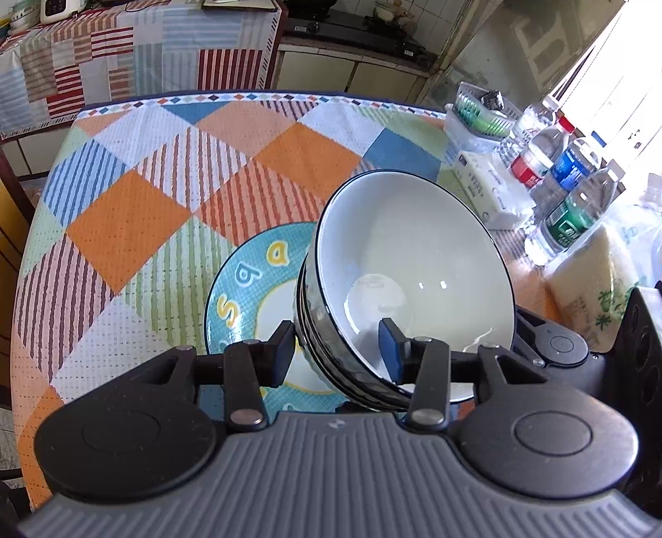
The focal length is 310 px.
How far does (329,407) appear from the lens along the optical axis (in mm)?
230

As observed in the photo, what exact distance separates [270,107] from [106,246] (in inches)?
13.71

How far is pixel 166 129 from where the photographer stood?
1.270 ft

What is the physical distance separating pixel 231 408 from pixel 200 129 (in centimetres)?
44.5

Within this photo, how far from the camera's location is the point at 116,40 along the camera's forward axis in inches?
27.72

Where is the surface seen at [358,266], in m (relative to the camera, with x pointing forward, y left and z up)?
(0.166, -0.013, -0.006)

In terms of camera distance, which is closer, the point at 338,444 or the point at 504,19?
the point at 338,444

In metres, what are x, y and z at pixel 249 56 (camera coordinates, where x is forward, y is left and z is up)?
(1.006, 0.335, 0.786)

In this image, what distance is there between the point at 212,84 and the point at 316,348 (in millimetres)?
1283

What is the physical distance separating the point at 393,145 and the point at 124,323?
47.8cm

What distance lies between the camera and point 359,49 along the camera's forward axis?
115.3cm

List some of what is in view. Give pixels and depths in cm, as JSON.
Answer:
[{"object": "patchwork cloth", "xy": [166, 174], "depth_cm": 34.4}, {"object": "tissue pack", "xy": [488, 190], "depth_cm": 43.2}, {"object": "basket", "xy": [480, 112], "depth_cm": 48.8}, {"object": "bag", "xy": [596, 290], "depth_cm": 31.4}]

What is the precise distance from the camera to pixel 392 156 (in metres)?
0.49

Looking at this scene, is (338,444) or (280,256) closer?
(338,444)

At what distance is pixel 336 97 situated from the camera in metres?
0.55

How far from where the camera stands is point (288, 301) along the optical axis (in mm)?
274

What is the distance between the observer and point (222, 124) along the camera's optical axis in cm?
42.2

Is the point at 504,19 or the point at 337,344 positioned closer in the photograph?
the point at 337,344
